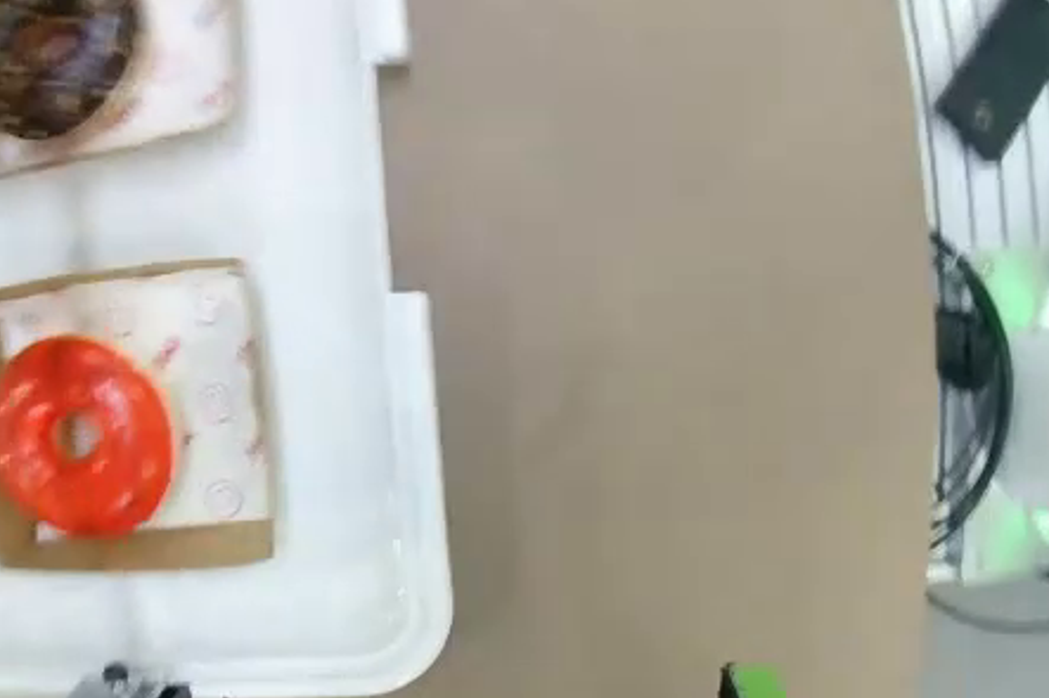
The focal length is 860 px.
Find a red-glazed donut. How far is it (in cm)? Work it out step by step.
Location: (110, 490)
Opposite edges: (81, 339), (81, 533)
Apparent size = 533 - 339 = 194 px
Actual size ≈ 8.6 cm
Depth = focal length × actual size / apparent size = 860 × 8.6 / 194 = 38.1 cm
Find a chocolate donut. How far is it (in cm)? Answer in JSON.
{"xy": [58, 31], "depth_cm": 32.7}
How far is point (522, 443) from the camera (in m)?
0.39
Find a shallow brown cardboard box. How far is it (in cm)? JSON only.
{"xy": [226, 545], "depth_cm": 38.5}
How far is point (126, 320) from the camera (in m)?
0.38
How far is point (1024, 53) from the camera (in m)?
0.43
